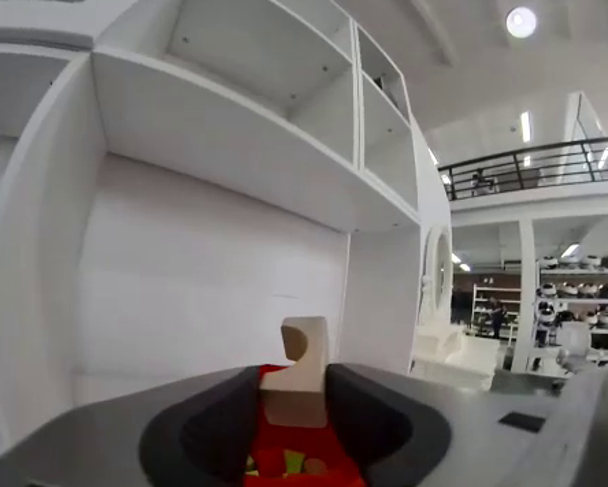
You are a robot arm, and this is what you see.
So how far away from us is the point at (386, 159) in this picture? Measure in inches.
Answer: 23.7 in
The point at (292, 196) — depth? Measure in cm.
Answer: 40.7 cm
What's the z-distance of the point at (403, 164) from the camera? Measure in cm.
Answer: 56.4 cm
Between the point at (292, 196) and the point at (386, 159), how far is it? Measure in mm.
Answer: 373 mm
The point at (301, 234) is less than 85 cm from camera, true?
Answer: yes
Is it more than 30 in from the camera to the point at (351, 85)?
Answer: no
